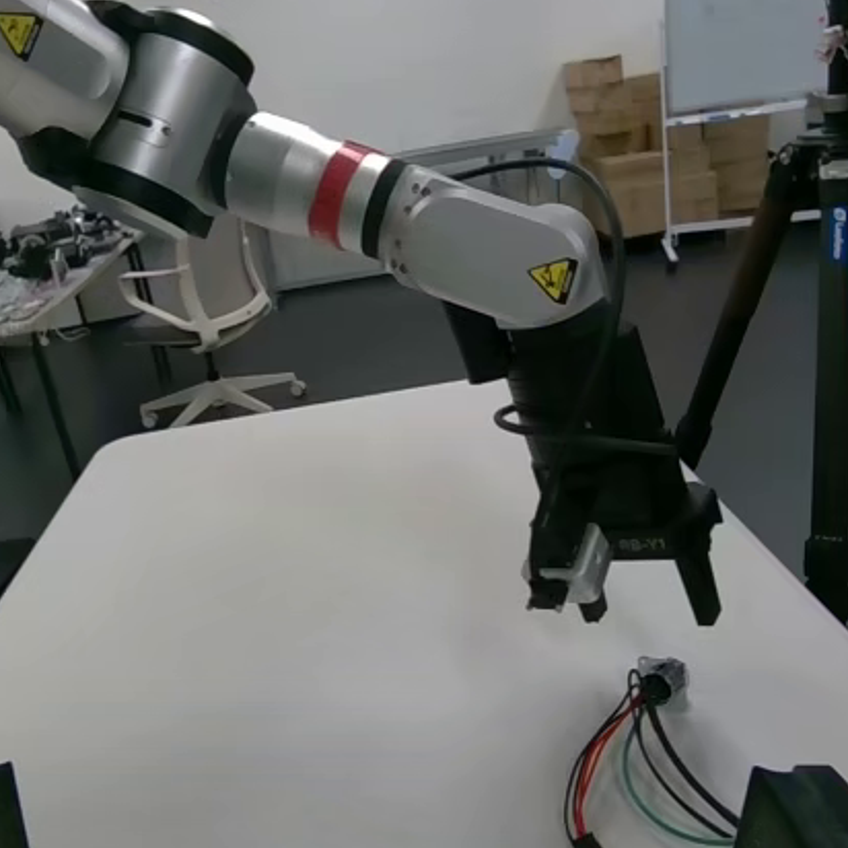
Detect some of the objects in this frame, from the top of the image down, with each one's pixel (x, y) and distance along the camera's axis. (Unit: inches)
1. cardboard box: [606, 71]; 181.4 in
2. cardboard box: [645, 89]; 180.6 in
3. cardboard box: [608, 97]; 182.1 in
4. cardboard box: [649, 110]; 182.0 in
5. cardboard box: [602, 122]; 183.9 in
6. cardboard box: [744, 138]; 175.7 in
7. cardboard box: [682, 138]; 175.4 in
8. cardboard box: [692, 163]; 176.5 in
9. cardboard box: [618, 169]; 179.0 in
10. cardboard box: [742, 184]; 178.6 in
11. cardboard box: [694, 198]; 178.7 in
12. cardboard box: [639, 200]; 180.9 in
13. white office chair: [225, 252]; 122.5 in

